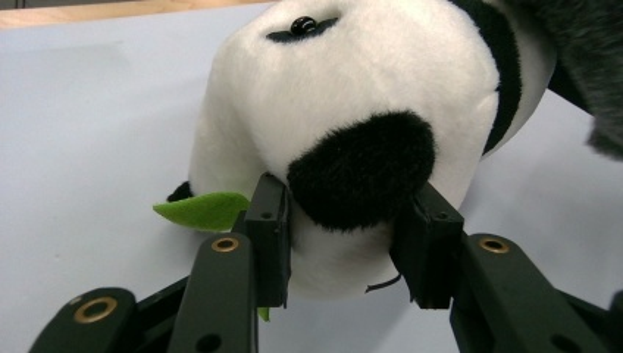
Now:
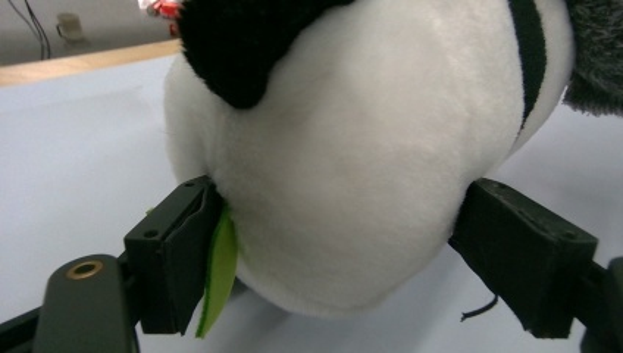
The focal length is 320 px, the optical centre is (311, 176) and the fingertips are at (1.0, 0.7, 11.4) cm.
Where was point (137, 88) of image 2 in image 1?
[117, 43]
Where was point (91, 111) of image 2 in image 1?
[73, 60]
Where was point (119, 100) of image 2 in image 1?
[100, 53]
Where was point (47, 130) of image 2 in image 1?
[31, 75]
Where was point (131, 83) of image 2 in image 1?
[112, 37]
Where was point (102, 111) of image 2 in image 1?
[83, 61]
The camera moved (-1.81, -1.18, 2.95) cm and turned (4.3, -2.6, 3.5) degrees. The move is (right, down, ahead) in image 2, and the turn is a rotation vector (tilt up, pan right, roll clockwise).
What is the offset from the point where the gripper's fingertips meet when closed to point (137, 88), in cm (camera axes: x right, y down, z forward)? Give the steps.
In image 1: (117, 43)
Lens distortion: small
Without the rotation = (117, 43) rotated by (-4.3, 2.6, -3.5) degrees = (134, 84)
Parallax in y = 84 − 88 = -4 px, too small to triangulate
Depth ≈ 23.8 cm
Right of the camera ≈ -13.1 cm
Down from the camera ≈ -6.6 cm
Offset = (right, down, depth) − fingertips = (-13.1, -6.6, 23.8) − (1.0, 0.7, 11.4) = (-14.1, -7.3, 12.4) cm
Would the fingertips close on that exact spot? no
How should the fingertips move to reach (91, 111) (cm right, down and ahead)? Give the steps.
In image 1: (73, 60)
Lens distortion: small
Without the rotation = (73, 60) rotated by (-4.3, 2.6, -3.5) degrees = (94, 103)
Parallax in y = 103 − 111 = -8 px, too small to triangulate
Depth ≈ 21.1 cm
Right of the camera ≈ -14.7 cm
Down from the camera ≈ -4.4 cm
Offset = (right, down, depth) − fingertips = (-14.7, -4.4, 21.1) − (1.0, 0.7, 11.4) = (-15.7, -5.1, 9.7) cm
Would the fingertips close on that exact spot? no
